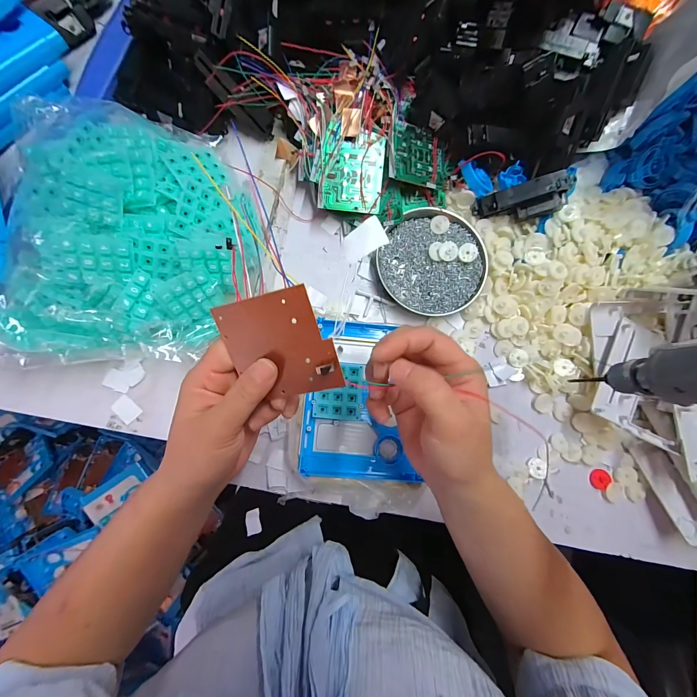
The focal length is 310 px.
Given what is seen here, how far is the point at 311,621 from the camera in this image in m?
0.230

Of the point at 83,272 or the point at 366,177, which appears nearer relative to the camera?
the point at 83,272

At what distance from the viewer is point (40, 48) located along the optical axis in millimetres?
339

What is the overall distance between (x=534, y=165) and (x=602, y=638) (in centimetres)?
48.8

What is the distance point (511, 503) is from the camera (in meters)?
0.233

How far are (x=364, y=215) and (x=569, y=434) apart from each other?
368 mm

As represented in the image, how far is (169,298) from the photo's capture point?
1.052 feet

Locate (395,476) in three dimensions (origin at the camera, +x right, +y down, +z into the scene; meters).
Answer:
(0.049, 0.134, 0.325)

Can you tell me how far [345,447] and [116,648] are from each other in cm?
24.5

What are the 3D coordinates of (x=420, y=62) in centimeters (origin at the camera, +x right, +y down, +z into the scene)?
(8.4, -33.3, 36.2)

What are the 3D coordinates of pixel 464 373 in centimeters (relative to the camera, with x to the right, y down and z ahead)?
(7.8, 1.7, 20.8)

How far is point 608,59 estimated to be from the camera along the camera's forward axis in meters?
0.357

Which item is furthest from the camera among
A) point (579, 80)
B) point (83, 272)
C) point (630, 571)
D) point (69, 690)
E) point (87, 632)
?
point (630, 571)

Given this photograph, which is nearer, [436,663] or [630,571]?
[436,663]

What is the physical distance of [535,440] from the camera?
1.229ft

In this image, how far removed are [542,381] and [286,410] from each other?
315 millimetres

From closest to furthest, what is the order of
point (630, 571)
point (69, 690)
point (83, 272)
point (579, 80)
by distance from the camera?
point (69, 690) → point (83, 272) → point (579, 80) → point (630, 571)

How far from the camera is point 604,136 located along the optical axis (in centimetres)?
38.3

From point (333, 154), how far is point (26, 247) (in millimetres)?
350

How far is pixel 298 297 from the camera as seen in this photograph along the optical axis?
19.0 centimetres

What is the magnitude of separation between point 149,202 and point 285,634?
414 mm

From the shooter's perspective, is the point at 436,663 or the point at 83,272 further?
the point at 83,272

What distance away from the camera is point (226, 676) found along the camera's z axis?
8.03 inches
